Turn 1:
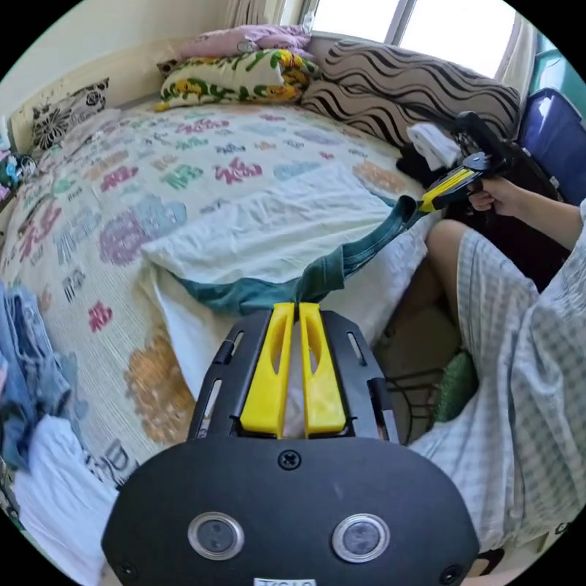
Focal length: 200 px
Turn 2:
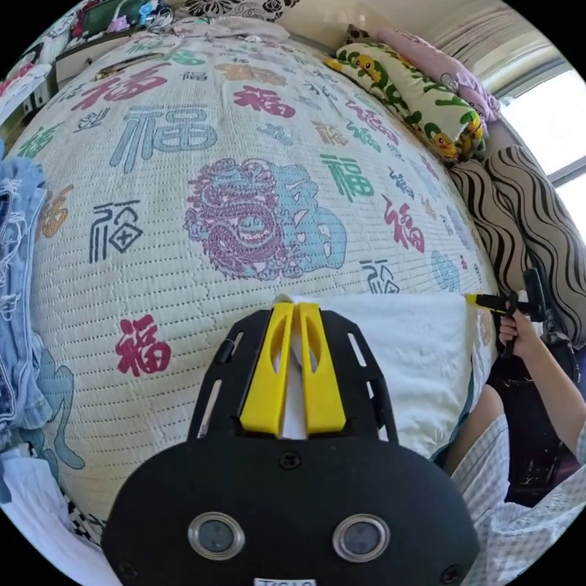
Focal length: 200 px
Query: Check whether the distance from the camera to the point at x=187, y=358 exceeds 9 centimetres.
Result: yes
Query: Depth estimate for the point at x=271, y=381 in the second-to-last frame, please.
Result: 7.3 centimetres
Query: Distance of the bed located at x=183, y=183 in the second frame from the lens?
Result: 15.0 centimetres
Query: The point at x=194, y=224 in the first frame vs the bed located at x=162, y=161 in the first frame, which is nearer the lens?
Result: the point at x=194, y=224 in the first frame
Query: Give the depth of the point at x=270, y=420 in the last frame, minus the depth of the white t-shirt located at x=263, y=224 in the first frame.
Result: -22.2 centimetres
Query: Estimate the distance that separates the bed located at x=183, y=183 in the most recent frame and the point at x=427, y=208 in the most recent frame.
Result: 41.8 centimetres
